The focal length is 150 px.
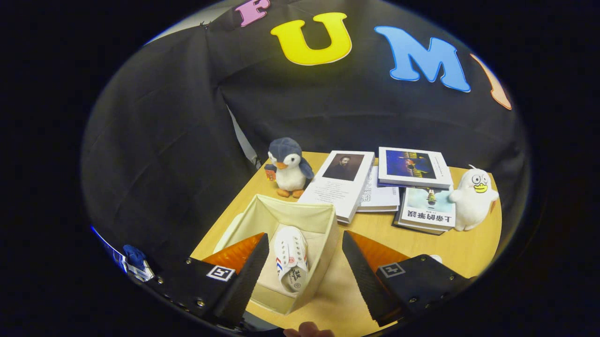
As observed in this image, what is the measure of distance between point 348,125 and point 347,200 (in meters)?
0.42

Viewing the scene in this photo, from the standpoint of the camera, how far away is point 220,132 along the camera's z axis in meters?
0.84

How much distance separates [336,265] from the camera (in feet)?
1.08

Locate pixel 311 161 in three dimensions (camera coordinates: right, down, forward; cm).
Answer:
(3.1, -6.9, 72.3)

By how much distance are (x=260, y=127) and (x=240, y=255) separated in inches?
34.99

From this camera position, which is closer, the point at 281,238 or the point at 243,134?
the point at 281,238

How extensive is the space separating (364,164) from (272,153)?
28.8cm

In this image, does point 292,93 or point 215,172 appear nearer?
point 292,93

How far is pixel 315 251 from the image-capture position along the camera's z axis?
0.36 metres

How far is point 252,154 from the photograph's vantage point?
1.15 m

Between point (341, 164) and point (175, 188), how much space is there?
86.8 cm

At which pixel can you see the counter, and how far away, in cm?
[422,243], 28.7 cm

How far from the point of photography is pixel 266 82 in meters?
0.61

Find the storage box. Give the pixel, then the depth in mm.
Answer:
[290, 234], 363 mm

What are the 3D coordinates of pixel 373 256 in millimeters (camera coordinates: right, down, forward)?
(52, 70, 91)

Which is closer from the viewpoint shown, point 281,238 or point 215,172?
point 281,238

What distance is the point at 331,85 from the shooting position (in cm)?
52.3

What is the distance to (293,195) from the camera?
0.56m

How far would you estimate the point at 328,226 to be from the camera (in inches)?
9.75
